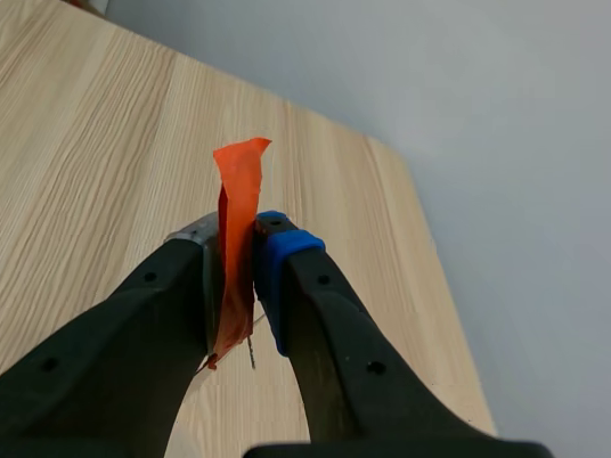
Checking: how far is the orange tape from my camera right now, in metres?
0.111
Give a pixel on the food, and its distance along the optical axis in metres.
not in the image
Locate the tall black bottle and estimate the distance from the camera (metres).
not in frame
What's the depth to the point at [448, 138], in metres?
0.701
